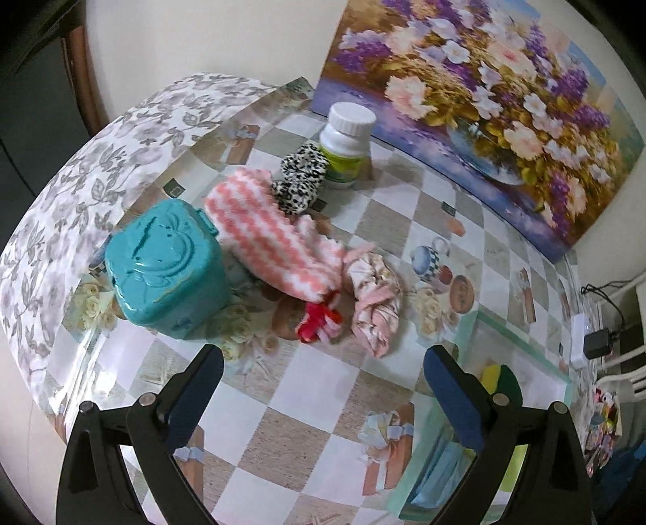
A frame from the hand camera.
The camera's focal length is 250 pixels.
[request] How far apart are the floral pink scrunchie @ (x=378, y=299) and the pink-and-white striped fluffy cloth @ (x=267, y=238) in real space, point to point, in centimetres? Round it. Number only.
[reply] 12
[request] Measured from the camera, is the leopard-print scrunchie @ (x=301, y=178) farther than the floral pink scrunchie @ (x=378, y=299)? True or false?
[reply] true
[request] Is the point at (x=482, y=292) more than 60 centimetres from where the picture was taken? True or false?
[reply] false
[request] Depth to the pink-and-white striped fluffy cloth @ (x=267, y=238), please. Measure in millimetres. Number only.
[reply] 231
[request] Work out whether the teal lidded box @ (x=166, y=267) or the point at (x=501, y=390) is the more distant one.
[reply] point at (x=501, y=390)
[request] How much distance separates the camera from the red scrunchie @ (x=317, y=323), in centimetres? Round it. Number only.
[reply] 20
